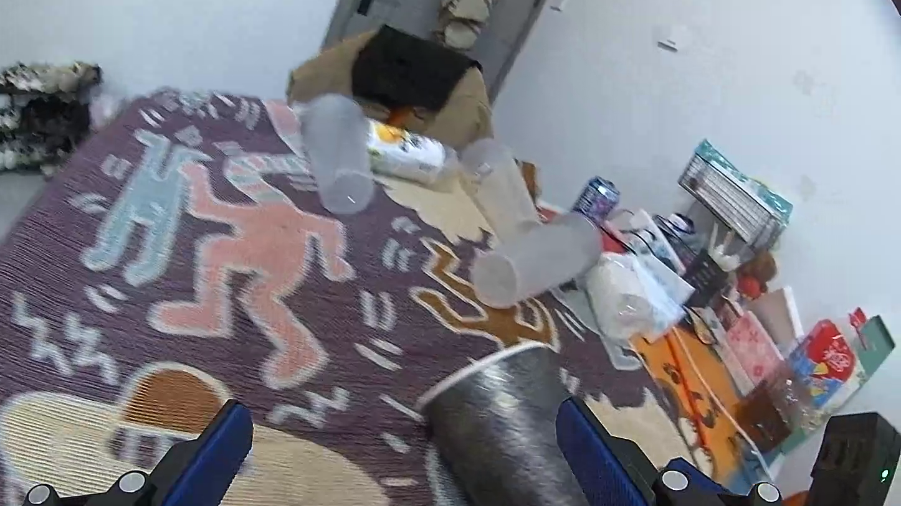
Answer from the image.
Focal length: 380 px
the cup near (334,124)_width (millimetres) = 66
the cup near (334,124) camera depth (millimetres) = 404
